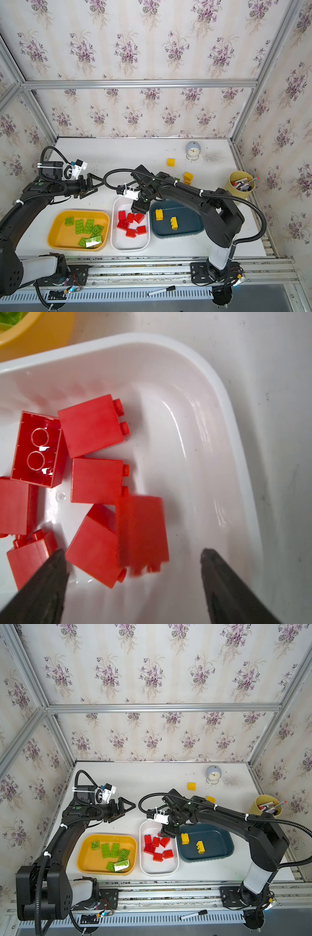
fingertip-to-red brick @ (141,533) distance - 5.1 centimeters
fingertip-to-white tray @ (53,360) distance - 10.6 centimeters
